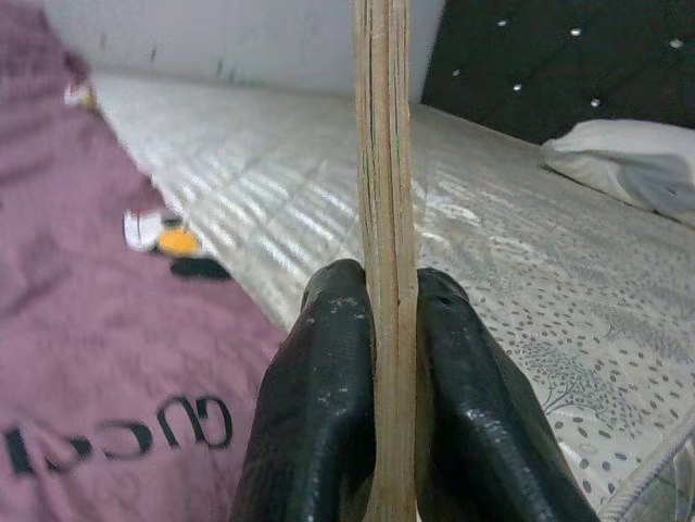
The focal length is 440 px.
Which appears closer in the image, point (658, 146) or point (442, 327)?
point (442, 327)

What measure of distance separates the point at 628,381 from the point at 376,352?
398 mm

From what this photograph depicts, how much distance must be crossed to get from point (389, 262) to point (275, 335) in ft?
0.821

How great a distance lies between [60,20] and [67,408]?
46.53 inches

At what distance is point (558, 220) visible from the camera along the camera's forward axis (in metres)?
0.754

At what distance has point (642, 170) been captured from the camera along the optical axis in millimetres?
978

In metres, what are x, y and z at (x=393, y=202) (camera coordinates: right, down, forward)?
(0.008, -0.010, 0.079)

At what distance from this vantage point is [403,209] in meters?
0.080

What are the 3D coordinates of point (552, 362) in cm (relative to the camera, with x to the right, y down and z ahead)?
(17.6, 8.9, 38.2)

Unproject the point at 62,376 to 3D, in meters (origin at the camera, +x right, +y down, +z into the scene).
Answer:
(-0.142, 0.057, 0.217)

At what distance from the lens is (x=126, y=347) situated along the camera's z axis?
24.7 centimetres

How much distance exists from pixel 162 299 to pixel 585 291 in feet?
1.511

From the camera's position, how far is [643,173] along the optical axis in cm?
97.8

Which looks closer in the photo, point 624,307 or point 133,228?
point 133,228

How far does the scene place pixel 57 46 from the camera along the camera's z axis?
92.1cm

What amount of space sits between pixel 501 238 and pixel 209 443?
51.7cm

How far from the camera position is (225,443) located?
204 mm

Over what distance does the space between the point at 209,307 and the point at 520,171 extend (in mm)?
919

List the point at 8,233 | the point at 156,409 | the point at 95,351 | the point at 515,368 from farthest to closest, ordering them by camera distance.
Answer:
the point at 8,233 → the point at 95,351 → the point at 156,409 → the point at 515,368

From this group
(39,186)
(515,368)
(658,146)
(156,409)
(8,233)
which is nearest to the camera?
(515,368)

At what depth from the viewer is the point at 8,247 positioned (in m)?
0.337

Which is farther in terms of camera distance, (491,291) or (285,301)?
(491,291)

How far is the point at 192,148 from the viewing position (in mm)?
704
